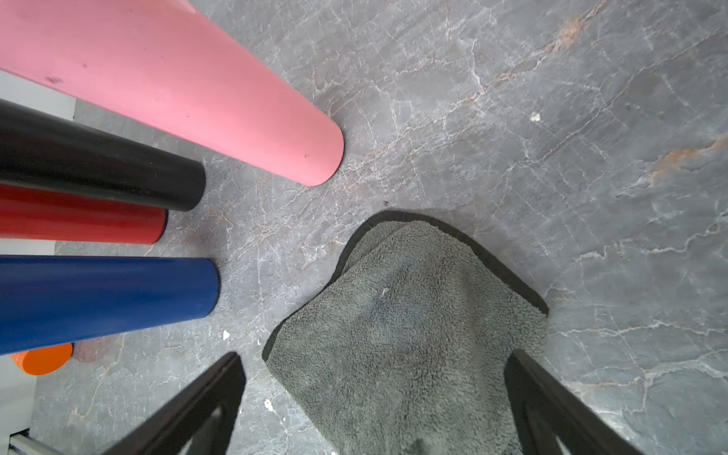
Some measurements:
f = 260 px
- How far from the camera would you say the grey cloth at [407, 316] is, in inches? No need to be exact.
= 7
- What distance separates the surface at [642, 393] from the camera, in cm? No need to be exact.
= 14
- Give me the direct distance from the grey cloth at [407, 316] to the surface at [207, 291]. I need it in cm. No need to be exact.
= 22
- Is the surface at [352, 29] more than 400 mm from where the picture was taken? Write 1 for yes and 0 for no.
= 0
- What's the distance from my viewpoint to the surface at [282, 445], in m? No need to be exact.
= 0.24
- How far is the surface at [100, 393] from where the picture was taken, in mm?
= 395
